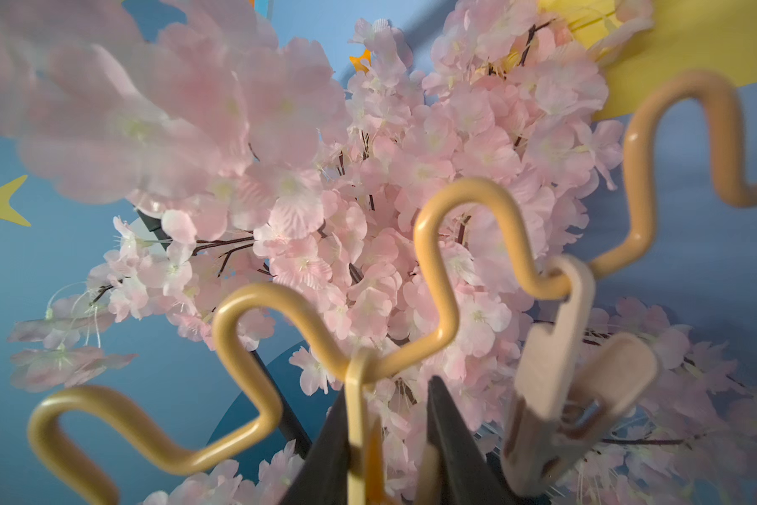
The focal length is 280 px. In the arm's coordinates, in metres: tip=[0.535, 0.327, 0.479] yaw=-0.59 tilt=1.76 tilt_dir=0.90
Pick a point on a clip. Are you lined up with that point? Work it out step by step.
Clip: at (356, 415)
Where the gripper would land if lowered vertically: (388, 398)
Error right in the picture ≈ -0.006 m
Error up in the picture ≈ -0.015 m
Picture right, in the arm's axes = (cos(yaw), sin(yaw)) = (cos(-0.59), sin(-0.59)) = (0.831, -0.556)
Picture up, in the arm's axes = (-sin(yaw), cos(yaw)) = (0.556, 0.831)
Move = error right × picture right + error up × picture up = -0.006 × (0.831, -0.556) + (-0.015) × (0.556, 0.831) = (-0.013, -0.009) m
New position = tip + move = (0.535, 0.327) + (-0.013, -0.009) = (0.522, 0.318) m
Distance to move = √((-0.013)² + (-0.009)²) = 0.016 m
Lined up (within 0.02 m)? 0.016 < 0.02, so yes
